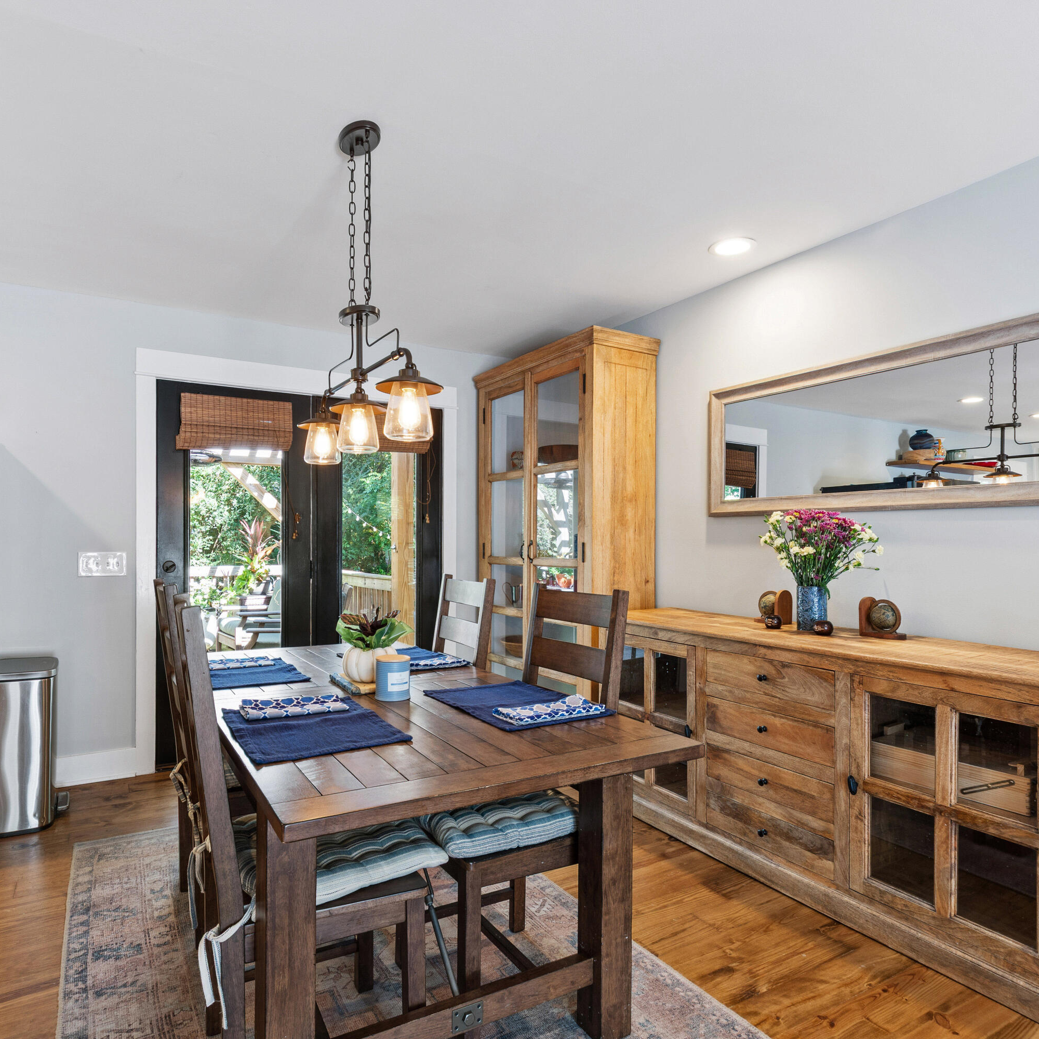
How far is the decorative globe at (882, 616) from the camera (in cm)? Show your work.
Opposite edges: (859, 618), (901, 618)
True size ≈ 15.3 cm
Size in pixels = 901 − 859 = 42 px
Focal length ≈ 650 px
Depth = focal length × true size / size in pixels = 650 × 15.3 / 42 = 236.8 cm
